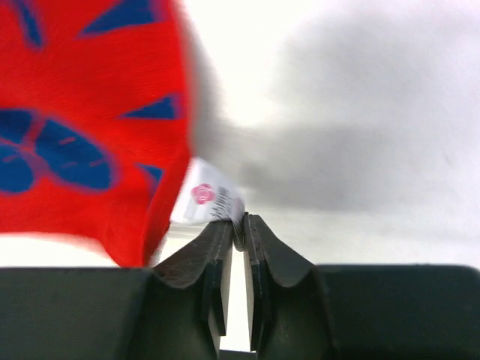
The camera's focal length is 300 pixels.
the small white label at column 205, row 196 side relative to gripper (left/right):
left
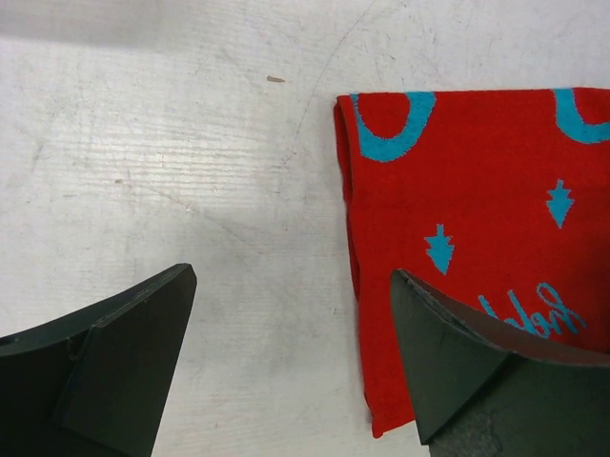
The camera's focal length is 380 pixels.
the red towel at column 477, row 171 side relative to gripper (left/right):
right
